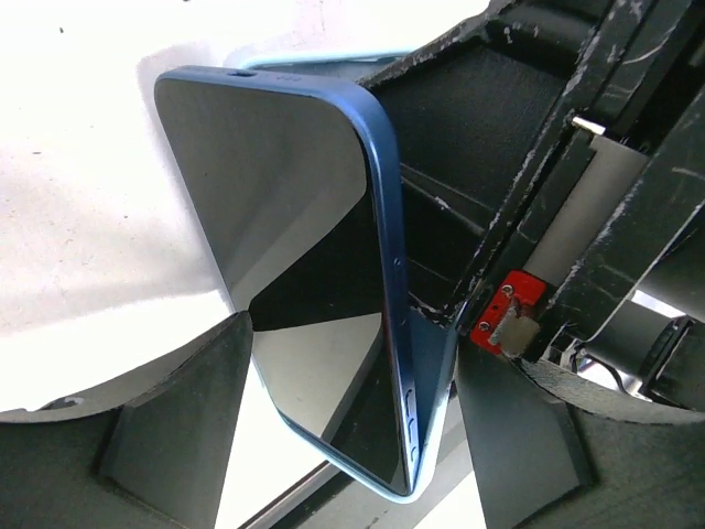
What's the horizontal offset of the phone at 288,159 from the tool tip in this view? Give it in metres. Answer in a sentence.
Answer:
I'd say 0.013 meters to the left.
